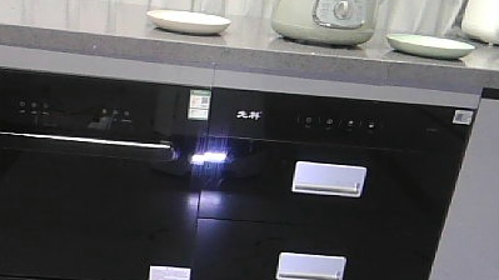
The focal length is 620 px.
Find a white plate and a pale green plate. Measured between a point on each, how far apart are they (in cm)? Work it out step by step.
White plate: pixel (188, 19), depth ≈ 149.9 cm
Pale green plate: pixel (432, 46), depth ≈ 136.9 cm
Difference across the image ≈ 54.3 cm
Depth difference = 149.9 - 136.9 = 13.0 cm
Total distance = √(difference across the image² + depth difference²) = √(54.3² + 13.0²) = 55.8 cm
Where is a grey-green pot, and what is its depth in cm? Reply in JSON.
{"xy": [327, 11], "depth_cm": 134.9}
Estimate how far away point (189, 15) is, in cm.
151.6
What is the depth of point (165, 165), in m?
1.39
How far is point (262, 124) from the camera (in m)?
1.36
